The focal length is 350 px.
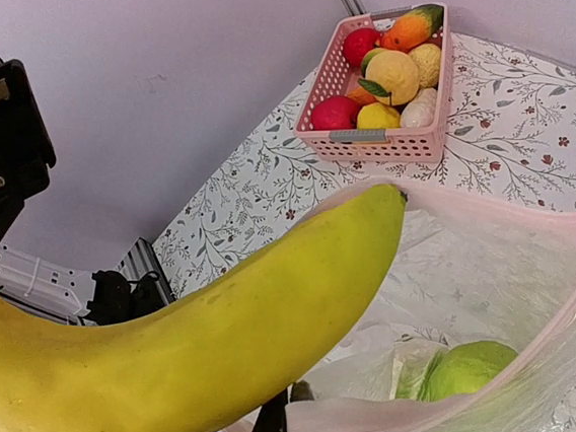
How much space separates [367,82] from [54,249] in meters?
0.676

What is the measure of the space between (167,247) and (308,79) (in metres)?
0.446

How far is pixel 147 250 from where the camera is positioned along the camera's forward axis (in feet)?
2.260

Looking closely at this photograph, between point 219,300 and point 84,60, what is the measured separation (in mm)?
599

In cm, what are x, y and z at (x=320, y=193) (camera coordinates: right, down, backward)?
(5.0, -3.4, -52.2)

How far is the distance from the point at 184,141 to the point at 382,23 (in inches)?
17.81

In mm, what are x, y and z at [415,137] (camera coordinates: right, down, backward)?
(157, -97, -400)

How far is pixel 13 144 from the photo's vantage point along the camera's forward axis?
0.131 m

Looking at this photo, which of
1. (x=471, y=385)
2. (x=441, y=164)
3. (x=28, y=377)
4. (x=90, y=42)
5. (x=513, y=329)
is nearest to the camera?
(x=28, y=377)

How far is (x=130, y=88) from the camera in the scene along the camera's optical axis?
559 millimetres

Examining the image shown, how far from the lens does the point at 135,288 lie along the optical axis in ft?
2.052

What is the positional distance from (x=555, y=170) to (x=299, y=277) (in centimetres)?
42.6

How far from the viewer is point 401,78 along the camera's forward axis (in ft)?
1.324

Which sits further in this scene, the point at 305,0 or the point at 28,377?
the point at 305,0

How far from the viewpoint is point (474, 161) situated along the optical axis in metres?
0.410

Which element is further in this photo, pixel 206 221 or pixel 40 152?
pixel 206 221

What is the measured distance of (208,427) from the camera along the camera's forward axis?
71mm

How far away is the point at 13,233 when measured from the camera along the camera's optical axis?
1.777ft

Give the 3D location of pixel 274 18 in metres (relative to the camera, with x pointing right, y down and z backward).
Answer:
(-0.028, -0.410, -0.641)

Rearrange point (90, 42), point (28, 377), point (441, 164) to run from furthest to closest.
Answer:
1. point (90, 42)
2. point (441, 164)
3. point (28, 377)

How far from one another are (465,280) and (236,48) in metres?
0.582

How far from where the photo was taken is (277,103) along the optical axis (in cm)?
75.3

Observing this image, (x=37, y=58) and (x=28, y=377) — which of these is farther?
(x=37, y=58)
